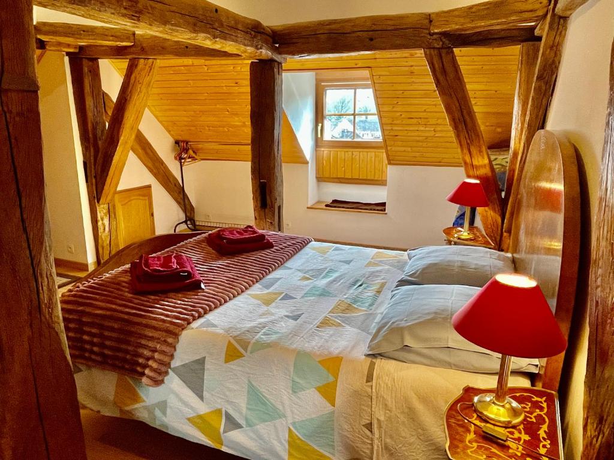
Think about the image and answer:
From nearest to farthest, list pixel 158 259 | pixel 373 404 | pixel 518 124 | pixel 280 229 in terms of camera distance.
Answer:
pixel 373 404 → pixel 158 259 → pixel 518 124 → pixel 280 229

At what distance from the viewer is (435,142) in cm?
437

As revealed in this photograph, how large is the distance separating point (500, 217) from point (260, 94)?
2031 mm

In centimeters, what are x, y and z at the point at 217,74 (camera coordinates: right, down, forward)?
(-88, -154, 414)

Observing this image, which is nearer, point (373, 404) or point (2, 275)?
point (2, 275)

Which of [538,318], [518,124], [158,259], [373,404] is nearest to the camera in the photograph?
[538,318]

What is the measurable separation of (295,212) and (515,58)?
3.09 meters

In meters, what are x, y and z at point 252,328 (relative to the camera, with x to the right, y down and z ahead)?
(-0.23, 0.42, 1.80)

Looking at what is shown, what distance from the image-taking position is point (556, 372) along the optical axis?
4.50 ft

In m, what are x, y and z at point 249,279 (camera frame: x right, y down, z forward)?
(-0.32, 0.27, 2.29)

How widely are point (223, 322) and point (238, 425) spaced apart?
42cm

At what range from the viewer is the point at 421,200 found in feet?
15.7

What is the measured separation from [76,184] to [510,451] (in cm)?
420

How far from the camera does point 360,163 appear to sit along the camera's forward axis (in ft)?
17.5

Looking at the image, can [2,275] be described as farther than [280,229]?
No

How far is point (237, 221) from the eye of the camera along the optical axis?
19.1ft

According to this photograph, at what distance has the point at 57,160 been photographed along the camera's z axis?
163 inches

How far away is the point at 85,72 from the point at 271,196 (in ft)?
6.73

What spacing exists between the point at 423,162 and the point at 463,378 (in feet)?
11.5

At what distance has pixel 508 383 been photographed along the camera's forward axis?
142 cm

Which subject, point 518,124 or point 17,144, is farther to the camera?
point 518,124

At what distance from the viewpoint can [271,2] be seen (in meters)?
3.04

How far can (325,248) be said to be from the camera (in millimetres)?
2900
